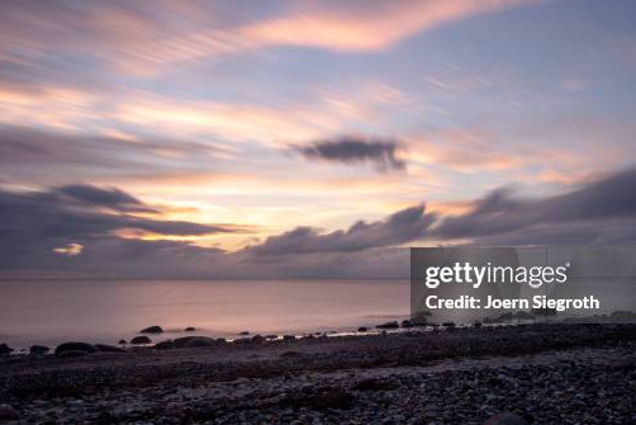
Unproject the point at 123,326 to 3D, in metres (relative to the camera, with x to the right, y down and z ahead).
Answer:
(-25.44, 14.97, 72.59)

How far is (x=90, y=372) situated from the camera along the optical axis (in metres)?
30.6

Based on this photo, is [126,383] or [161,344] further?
[161,344]

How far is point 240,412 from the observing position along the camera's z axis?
16355mm

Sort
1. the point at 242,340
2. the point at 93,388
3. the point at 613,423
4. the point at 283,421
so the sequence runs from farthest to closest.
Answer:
the point at 242,340 > the point at 93,388 > the point at 283,421 > the point at 613,423

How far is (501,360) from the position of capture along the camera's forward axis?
25.8 metres

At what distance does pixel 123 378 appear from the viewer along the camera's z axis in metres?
27.3

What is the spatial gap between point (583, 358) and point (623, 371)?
6.74 metres

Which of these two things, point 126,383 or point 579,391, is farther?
point 126,383

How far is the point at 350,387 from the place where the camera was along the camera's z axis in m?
19.7

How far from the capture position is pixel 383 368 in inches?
1027

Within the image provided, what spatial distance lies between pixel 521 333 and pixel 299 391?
2758 cm

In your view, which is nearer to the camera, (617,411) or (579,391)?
(617,411)

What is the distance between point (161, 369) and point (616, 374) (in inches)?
879

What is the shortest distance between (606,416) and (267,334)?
49640 mm

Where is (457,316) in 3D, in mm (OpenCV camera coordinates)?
(19782, 14694, 76041)

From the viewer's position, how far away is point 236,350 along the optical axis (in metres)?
40.7

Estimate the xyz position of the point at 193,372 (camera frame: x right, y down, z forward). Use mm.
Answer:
(-6396, 8219, 28380)

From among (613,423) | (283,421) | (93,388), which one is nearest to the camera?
(613,423)

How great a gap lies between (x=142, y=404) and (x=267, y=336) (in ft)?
120

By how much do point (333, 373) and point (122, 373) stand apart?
1193 cm

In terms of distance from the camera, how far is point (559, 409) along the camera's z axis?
542 inches

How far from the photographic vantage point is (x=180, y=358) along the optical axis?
36.7m
